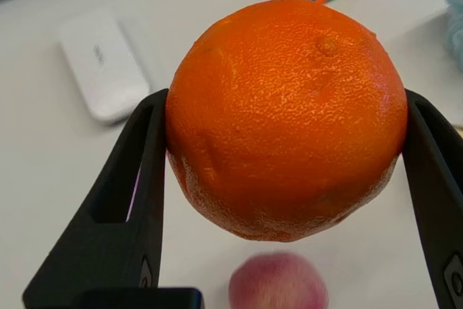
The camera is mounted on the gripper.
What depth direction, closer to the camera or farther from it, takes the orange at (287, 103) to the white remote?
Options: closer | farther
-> farther
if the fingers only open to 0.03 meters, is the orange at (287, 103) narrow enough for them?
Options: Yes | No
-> No
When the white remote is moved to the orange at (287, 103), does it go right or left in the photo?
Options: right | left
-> right
